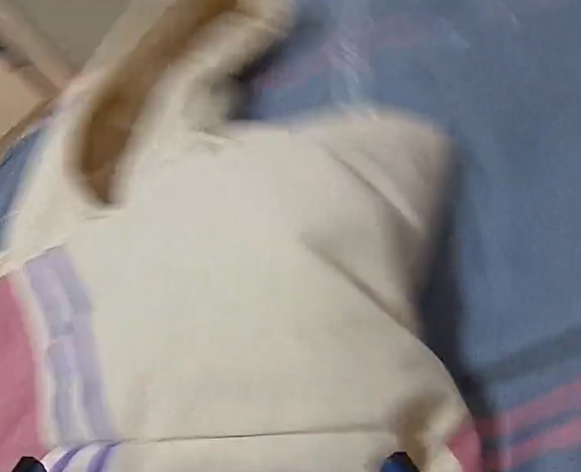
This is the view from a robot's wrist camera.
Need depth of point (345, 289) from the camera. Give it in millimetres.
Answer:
It's 187mm away.
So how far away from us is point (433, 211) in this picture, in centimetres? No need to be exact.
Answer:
23cm from the camera.
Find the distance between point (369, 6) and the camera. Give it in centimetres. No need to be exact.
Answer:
49cm or so.
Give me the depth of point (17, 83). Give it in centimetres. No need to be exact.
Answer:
Somewhere near 117cm.
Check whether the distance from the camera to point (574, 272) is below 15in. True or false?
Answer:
True
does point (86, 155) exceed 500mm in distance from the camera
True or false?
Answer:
False
